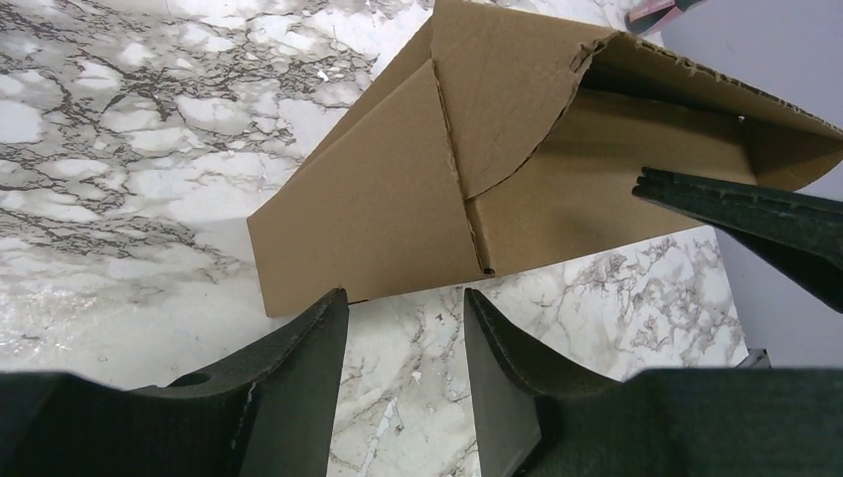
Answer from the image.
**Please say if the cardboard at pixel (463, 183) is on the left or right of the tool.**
right

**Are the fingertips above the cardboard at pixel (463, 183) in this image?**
no

